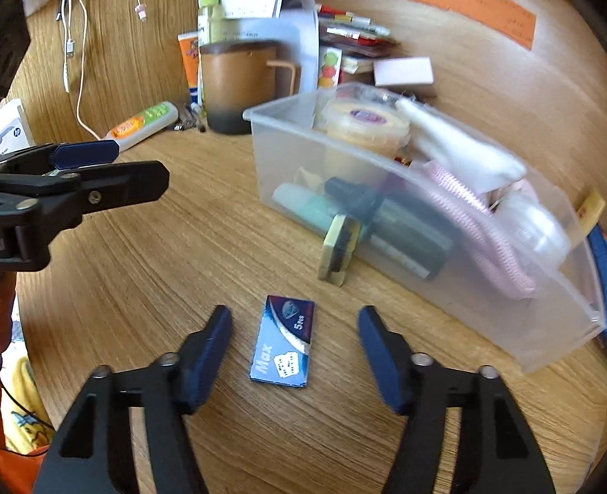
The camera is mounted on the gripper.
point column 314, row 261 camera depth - 6.2 inches
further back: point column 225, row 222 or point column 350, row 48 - point column 350, row 48
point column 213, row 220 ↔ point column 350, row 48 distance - 9.2 inches
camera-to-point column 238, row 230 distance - 6.7 inches
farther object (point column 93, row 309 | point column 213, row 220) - point column 213, row 220
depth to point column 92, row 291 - 4.8 inches
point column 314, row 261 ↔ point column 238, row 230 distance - 2.3 inches
